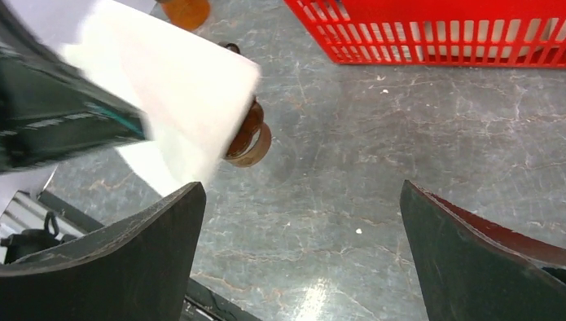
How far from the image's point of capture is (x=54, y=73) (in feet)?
0.63

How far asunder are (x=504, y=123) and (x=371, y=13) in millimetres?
213

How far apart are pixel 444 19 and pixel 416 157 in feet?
0.55

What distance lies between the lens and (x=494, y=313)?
0.07 meters

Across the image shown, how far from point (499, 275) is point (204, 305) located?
489mm

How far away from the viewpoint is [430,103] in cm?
46.2

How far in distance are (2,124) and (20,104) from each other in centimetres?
1.3

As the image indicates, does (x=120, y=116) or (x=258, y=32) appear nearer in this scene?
(x=120, y=116)

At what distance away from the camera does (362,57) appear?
0.49 meters

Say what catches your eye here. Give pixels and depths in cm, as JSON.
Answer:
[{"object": "filter", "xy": [170, 83], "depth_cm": 21.5}]

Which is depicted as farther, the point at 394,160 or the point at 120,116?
the point at 394,160

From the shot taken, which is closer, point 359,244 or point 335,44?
point 359,244

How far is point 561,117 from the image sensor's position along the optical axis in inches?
15.29

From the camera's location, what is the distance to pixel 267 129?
17.56 inches

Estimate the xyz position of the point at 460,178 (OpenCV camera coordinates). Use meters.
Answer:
(0.216, 0.022, 0.413)

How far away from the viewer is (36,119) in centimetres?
20.1

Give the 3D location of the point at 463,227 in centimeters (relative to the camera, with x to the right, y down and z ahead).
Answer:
(4.8, 1.8, 9.0)

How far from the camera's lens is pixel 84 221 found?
0.66 m
